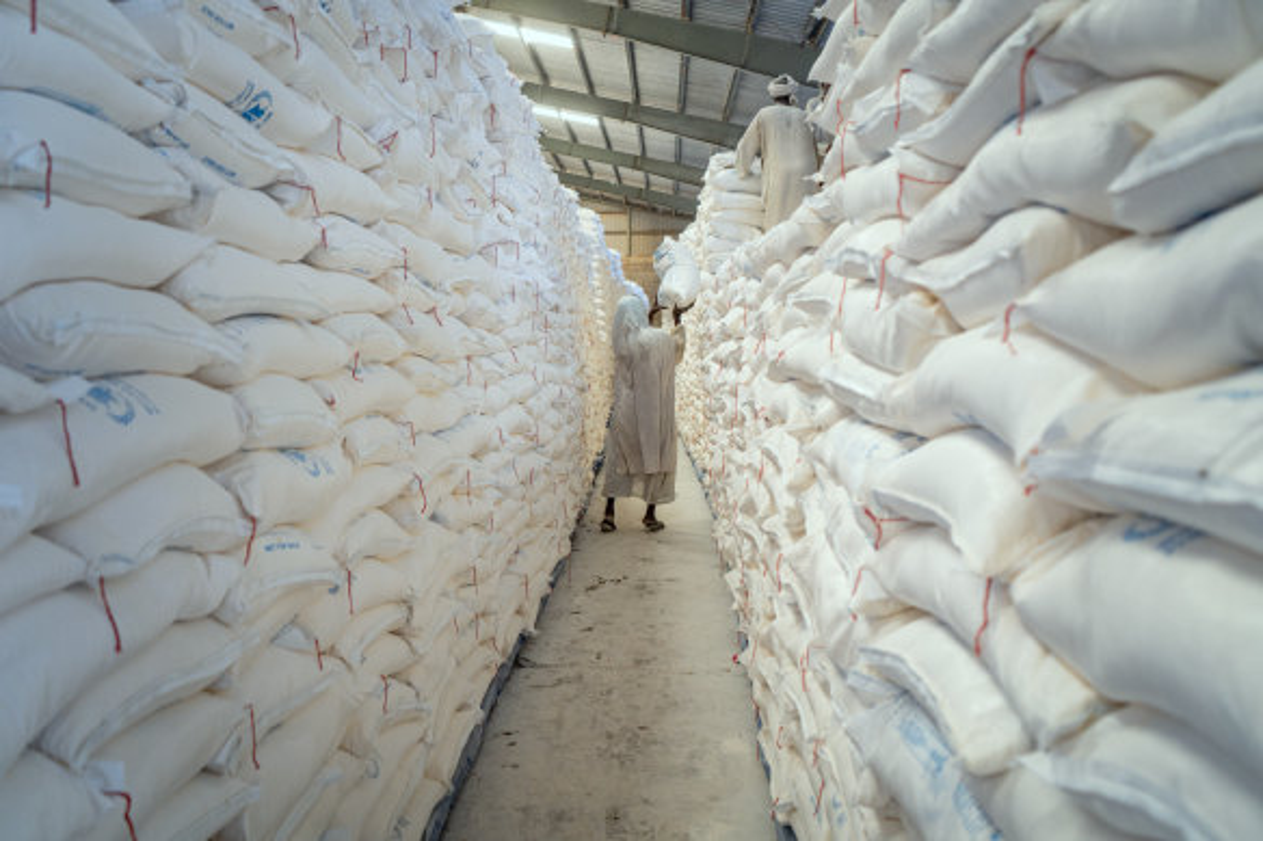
Give the depth of the red stitching on sack @ (x=1021, y=89) relative to the camera. 1.77 m.
Give the depth of point (x=215, y=589) relative to the camera. 1.90 m.
Give the depth of the white sack @ (x=1052, y=161) relative to the camera. 1.66 m.
Give the depth of point (x=16, y=677) relative to the camera. 1.56 m.
Give the depth of point (x=1110, y=128) relative to the camera. 1.57 m.
